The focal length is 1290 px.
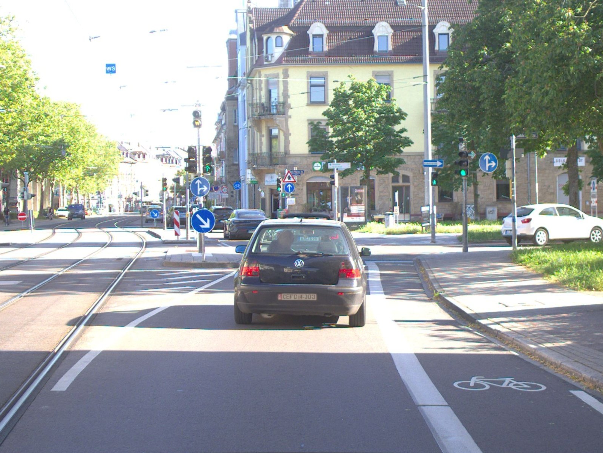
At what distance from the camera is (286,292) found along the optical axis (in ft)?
50.8

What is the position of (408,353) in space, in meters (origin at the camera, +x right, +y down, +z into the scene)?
(1.15, 1.35, 13.82)

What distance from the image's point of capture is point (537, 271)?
27158 millimetres

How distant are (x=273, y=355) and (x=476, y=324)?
523 centimetres

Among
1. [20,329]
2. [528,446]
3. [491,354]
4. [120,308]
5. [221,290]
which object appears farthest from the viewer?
[221,290]

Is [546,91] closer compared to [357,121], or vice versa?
[546,91]

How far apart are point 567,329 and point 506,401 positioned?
537cm

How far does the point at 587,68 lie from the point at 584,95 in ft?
6.06

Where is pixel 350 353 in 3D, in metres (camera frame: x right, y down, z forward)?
(0.52, 1.34, 13.71)

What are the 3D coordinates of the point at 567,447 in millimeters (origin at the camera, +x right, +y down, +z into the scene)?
(1729, 1430, 8430)

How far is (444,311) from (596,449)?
11.5 metres

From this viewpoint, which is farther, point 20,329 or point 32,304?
point 32,304

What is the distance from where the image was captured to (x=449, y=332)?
53.9 ft

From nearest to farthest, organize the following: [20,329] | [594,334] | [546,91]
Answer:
1. [594,334]
2. [20,329]
3. [546,91]

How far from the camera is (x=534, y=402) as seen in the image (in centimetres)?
1043

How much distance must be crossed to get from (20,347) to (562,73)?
1388cm

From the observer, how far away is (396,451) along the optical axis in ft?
27.2

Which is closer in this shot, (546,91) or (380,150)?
(546,91)

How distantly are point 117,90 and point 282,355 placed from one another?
2576 cm

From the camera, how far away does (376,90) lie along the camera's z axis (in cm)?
7773

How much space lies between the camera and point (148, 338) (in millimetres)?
15100

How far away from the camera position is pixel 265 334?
15768 mm

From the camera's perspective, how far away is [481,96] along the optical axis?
36.5m
